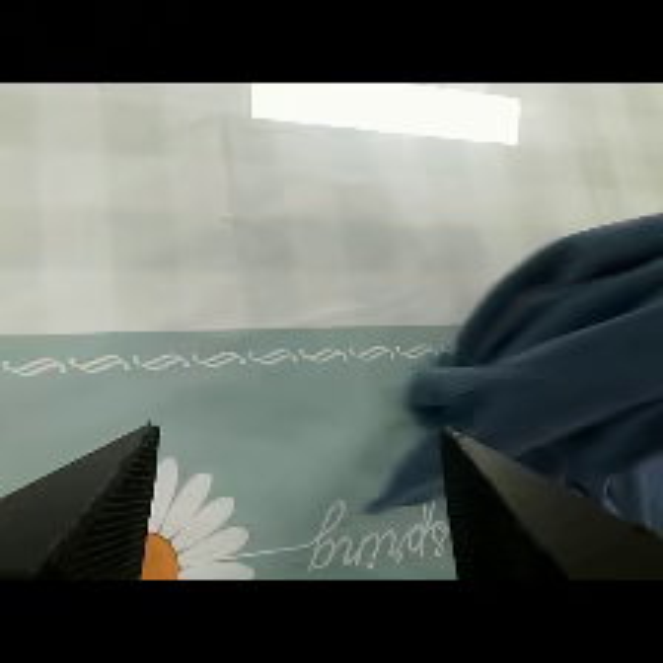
farther from camera: the point at (253, 365) or the point at (294, 134)?

The more distant is the point at (294, 134).

In this picture, how far from the camera is the point at (510, 368)?

Looks like 16.8 in.

Can you tell how far the point at (374, 353) is from the camera?

Maybe 18.6 in.

Estimate the distance between the camera and the point at (321, 270).

It's about 18.8 in away.

In this picture, how far from the camera is the point at (587, 211)?

It's 23.3 in away.

Work out how far the point at (344, 270) is from the camera's viewpoint.

The camera is 19.0 in from the point at (344, 270).

